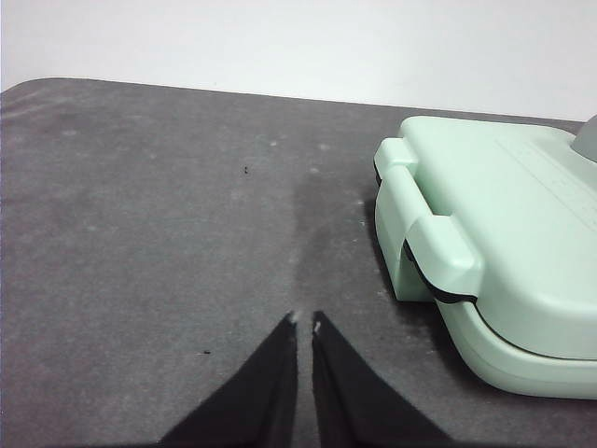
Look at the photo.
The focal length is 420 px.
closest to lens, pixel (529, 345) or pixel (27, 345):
pixel (529, 345)
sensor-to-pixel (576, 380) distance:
21 cm
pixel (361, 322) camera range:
29 cm
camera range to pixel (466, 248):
23 cm
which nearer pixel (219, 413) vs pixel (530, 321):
pixel (219, 413)
